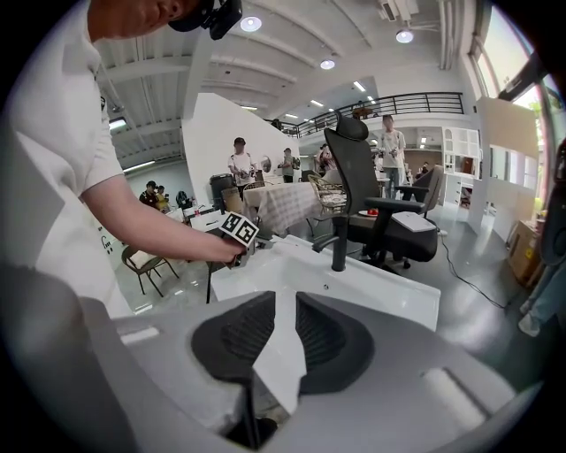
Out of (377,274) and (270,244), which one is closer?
(377,274)

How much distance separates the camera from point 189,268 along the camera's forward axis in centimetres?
186.3

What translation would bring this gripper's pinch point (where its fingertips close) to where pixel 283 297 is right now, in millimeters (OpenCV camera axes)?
(6, 140, 234)

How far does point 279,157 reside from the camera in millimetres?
4587

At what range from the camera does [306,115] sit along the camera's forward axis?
18.606 ft

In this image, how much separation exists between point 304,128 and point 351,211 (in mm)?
7431

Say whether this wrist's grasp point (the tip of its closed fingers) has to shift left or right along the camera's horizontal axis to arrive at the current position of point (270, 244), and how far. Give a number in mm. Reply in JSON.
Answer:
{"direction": "left", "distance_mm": 42}

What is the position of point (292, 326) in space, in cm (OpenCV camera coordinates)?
(1.9, 22.4, 26.0)

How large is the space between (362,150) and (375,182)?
248 millimetres

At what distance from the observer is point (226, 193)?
2.915 meters

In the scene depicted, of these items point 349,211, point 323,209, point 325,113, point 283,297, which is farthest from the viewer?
point 325,113

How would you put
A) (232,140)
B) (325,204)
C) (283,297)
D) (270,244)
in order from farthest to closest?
(232,140) > (325,204) > (270,244) > (283,297)

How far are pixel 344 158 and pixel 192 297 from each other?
1.983m

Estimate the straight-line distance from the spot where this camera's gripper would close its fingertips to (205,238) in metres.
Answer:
0.293

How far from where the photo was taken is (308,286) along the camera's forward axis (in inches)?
14.36

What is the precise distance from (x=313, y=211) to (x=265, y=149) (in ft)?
11.958

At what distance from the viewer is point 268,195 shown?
1.132 metres

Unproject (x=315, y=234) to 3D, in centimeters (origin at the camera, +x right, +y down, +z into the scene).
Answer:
(41.2, 9.2, 172.3)

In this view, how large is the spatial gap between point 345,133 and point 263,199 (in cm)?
79.1

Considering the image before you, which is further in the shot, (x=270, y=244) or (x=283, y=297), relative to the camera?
(x=270, y=244)

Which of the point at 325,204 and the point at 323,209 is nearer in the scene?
the point at 325,204

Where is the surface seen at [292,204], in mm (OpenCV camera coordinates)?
(84, -217, 1298)

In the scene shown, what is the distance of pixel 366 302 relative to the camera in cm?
27.7

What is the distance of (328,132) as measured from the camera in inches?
25.16

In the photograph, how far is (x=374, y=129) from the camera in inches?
155.57

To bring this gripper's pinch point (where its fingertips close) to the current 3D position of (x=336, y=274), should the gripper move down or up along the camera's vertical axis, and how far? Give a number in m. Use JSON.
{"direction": "down", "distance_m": 0.095}

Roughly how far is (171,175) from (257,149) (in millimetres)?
3550
